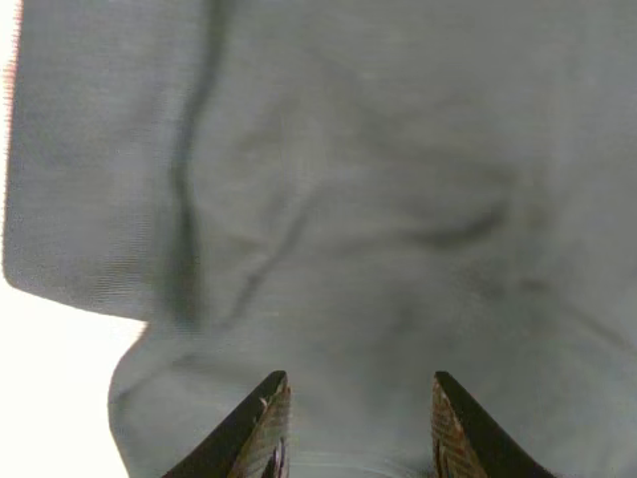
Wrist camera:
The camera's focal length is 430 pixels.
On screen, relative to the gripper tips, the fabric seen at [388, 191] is higher.
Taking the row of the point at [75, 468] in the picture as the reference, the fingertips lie above it.
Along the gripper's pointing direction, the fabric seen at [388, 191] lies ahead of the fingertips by 14.2 cm.
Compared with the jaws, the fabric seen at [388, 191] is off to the right.
